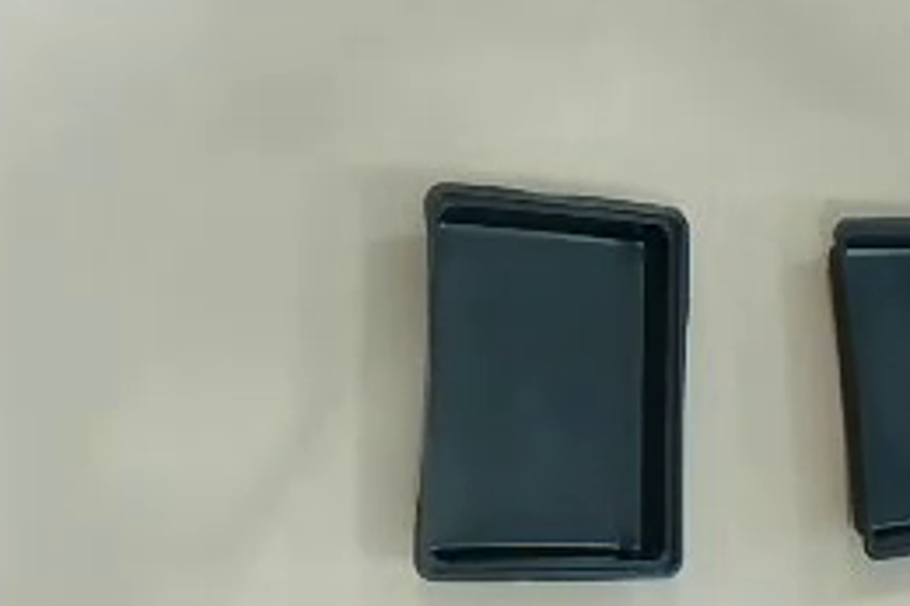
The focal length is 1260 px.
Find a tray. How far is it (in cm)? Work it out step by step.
Pixel: (558, 292)
Opposite edges: (427, 383), (679, 387)
Size in the image = √((679 − 427)² + (387 − 383)²) = 252 px
True size ≈ 13.1 cm
Depth = focal length × true size ÷ size in the image = 1260 × 13.1 ÷ 252 = 65.5 cm
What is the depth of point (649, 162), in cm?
66.2
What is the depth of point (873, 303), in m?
0.719
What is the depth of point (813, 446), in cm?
70.5
